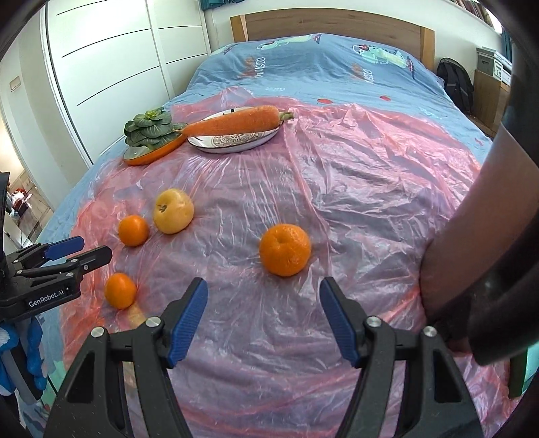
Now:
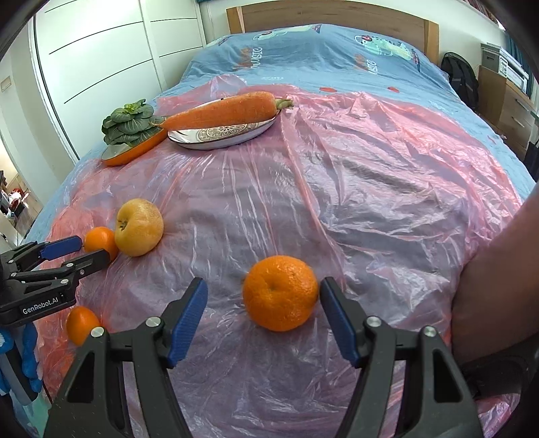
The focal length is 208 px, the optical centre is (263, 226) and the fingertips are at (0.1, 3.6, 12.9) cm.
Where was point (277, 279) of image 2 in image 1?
[283, 236]
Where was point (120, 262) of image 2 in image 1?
[155, 239]
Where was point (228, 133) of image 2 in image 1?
[239, 140]
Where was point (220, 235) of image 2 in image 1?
[240, 215]
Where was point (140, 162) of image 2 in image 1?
[164, 162]
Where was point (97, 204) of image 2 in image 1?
[128, 195]
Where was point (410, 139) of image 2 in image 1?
[390, 144]
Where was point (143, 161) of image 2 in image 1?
[167, 161]
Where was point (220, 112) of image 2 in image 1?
[233, 122]
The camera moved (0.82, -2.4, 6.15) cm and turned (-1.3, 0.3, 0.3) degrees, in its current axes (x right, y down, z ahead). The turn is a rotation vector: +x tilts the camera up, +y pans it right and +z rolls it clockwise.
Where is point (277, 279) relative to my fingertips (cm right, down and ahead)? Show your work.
Match in image 1: (283, 236)
Lens distortion: small
Without the rotation = (283, 236) rotated by (1.3, -0.3, -0.3) degrees = (282, 231)
Parallax in y = 231 - 279 = -48 px
Pixels from centre = 231 - 226 = 5 px
Depth = (focal length × move down - pixels from centre × move ahead) / parallax = (208 × (-2.4) - 5 × 6.15) / (-48) = (-499.2 - 30.75) / (-48) = -529.95 / (-48) = 11.0 cm
Right of the camera = (x - centre x) × depth / focal length = (277 - 263) × 11.0 / 208 = 0.7 cm
Down from the camera = (y - centre y) × depth / focal length = (279 - 226) × 11.0 / 208 = 2.8 cm
From the fingertips = (right, down, depth) - fingertips = (0.7, 2.8, 11.0) - (0.1, 3.6, 12.9) = (0.6, -0.8, -1.9) cm
Between the fingers? maybe
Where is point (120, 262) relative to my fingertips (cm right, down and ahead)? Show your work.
Match in image 1: (155, 239)
Lens distortion: too large to triangulate
Depth by eye ≈ 16.4 cm
Right of the camera ≈ -13.8 cm
Down from the camera ≈ 3.5 cm
From the fingertips = (right, down, depth) - fingertips = (-13.8, 3.5, 16.4) - (0.1, 3.6, 12.9) = (-13.9, -0.1, 3.5) cm
Between the fingers? no
